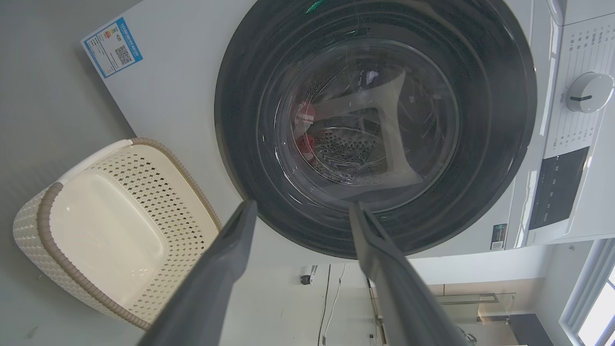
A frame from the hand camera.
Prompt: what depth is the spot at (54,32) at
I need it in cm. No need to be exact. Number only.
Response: 34

